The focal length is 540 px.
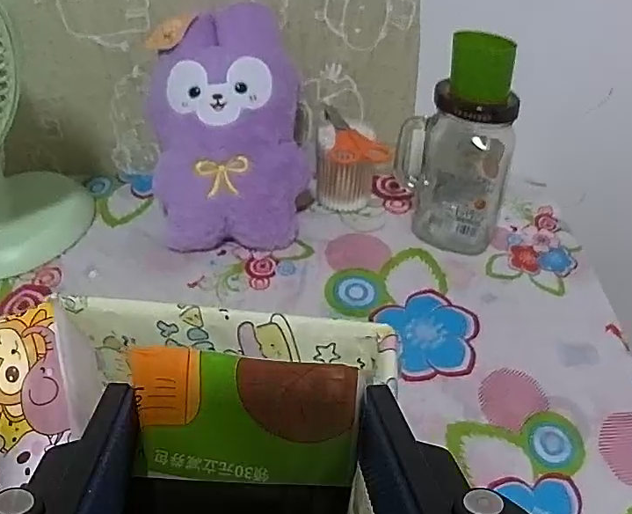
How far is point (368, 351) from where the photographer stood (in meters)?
0.28

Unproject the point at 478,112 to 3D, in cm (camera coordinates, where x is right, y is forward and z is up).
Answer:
(12.8, 39.7, 11.1)

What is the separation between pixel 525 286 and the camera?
44.5cm

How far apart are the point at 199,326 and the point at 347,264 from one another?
0.21m

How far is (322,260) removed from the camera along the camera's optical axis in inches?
18.45

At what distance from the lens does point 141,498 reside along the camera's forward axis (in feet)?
0.32

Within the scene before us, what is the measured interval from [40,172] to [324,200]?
31.8cm

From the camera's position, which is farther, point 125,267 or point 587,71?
point 587,71

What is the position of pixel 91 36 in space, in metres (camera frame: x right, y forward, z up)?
(-0.223, 0.485, 0.227)

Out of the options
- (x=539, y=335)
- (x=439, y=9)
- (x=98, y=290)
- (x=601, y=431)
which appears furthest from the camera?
(x=439, y=9)

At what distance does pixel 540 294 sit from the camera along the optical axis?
43.7 centimetres

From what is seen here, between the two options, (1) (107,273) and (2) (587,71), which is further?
(2) (587,71)

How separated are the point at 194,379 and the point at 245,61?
1.279ft

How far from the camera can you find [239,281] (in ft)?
1.46

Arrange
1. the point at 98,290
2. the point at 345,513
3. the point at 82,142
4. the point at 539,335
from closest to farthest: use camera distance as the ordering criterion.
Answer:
the point at 345,513 → the point at 539,335 → the point at 98,290 → the point at 82,142

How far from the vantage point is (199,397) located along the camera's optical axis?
0.352 feet

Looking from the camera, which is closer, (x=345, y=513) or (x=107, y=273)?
(x=345, y=513)

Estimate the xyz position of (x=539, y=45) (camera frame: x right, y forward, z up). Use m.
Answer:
(0.237, 0.498, 0.216)

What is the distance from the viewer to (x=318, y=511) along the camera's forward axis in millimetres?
99

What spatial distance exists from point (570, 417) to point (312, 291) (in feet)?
0.74

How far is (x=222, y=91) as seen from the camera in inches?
17.16

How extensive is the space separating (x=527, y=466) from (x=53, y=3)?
1.897ft

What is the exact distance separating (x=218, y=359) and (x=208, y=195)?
0.34 meters
